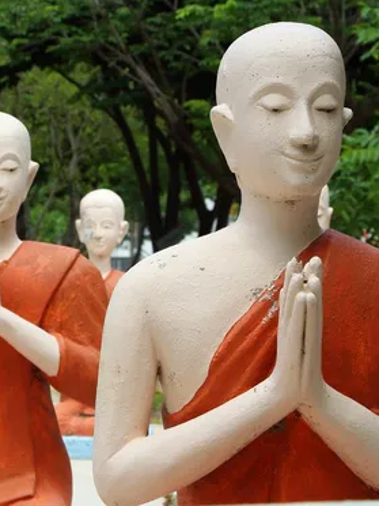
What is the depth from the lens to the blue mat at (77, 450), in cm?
1675.5
